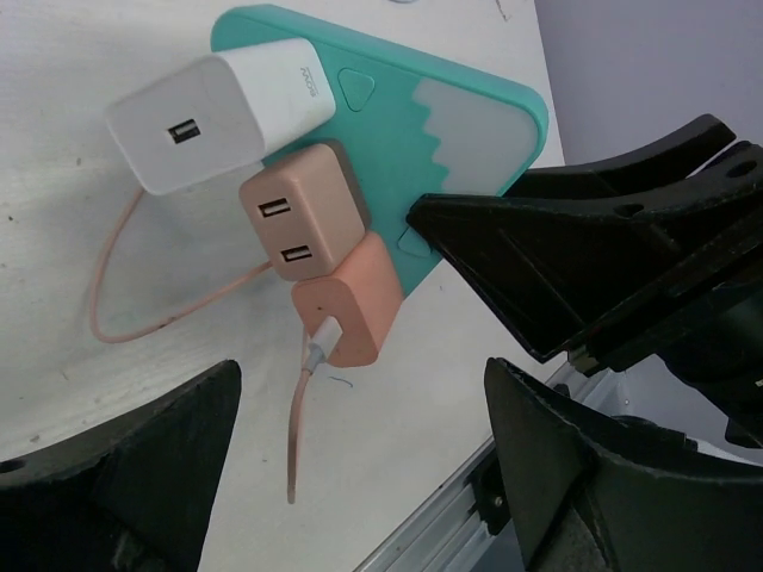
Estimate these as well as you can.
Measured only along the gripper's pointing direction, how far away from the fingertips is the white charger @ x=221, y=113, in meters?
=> 0.045 m or so.
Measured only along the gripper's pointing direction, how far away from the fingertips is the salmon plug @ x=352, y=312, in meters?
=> 0.027 m or so.
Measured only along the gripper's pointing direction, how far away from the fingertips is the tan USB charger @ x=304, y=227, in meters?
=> 0.039 m or so.
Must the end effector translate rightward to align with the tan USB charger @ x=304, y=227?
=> no
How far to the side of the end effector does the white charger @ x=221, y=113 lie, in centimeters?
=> Close to 3.9 cm to the left.
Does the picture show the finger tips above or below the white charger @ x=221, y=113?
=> The finger tips appear below the white charger @ x=221, y=113 in the picture.
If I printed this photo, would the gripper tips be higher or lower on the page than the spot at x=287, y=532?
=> The gripper tips are higher in the photo.
